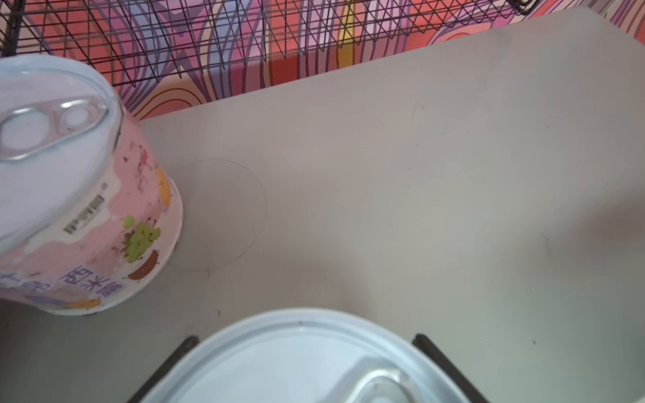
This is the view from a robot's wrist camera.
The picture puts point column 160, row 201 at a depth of 11.1 cm.
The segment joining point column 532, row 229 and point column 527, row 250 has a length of 1.3 cm.
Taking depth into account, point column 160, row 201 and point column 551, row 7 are 69.2 cm apart.
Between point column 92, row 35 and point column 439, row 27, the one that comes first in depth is point column 92, row 35.
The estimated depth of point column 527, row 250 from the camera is 14.4 cm.
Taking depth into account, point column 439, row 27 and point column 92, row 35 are 47.5 cm apart.
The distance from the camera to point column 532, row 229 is 15.0 cm.
